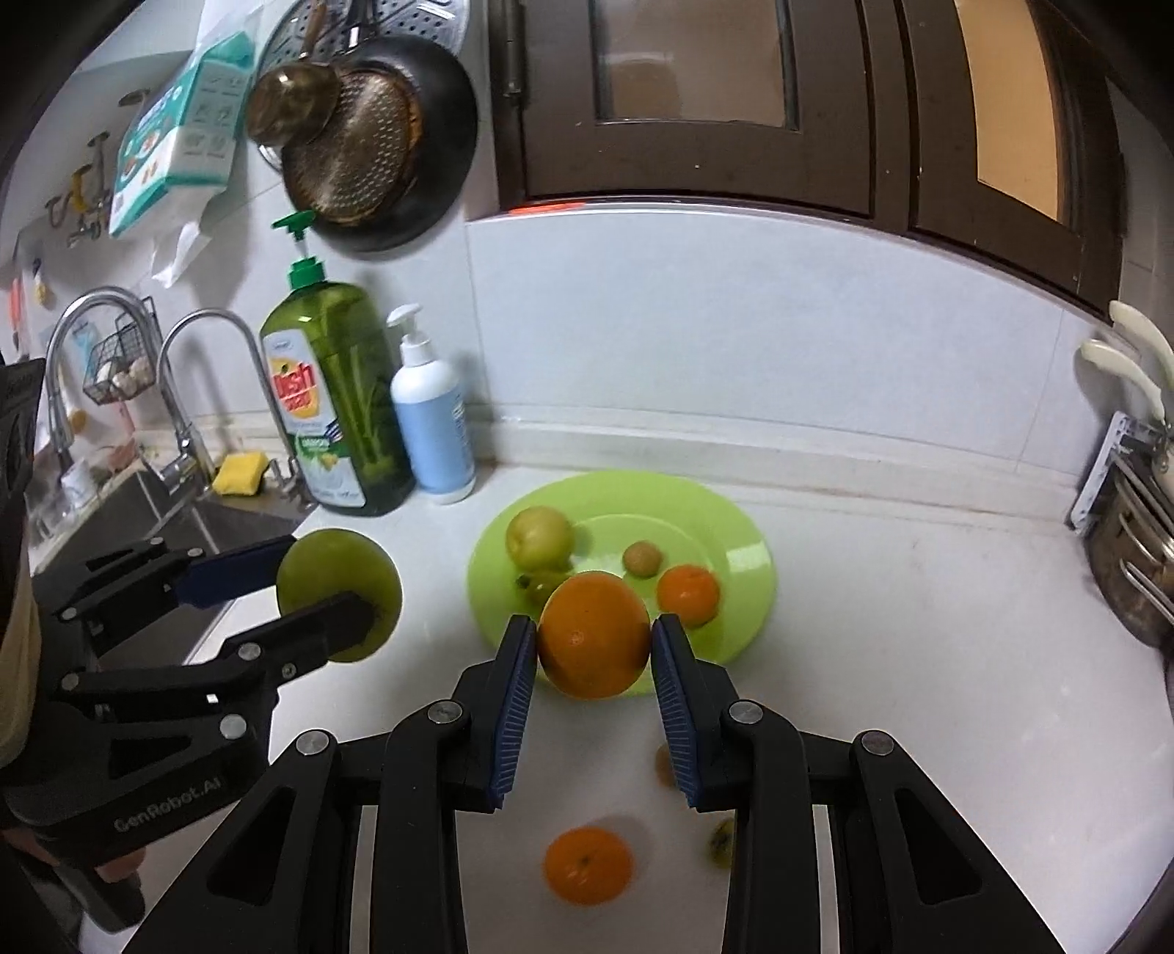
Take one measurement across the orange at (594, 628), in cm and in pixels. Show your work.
Real size ~ 3.6 cm
Edge pixels: (594, 571), (594, 698)
Size in the image = 698 - 571 = 127 px
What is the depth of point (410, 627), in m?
0.304
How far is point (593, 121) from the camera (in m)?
0.312
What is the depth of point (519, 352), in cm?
41.0
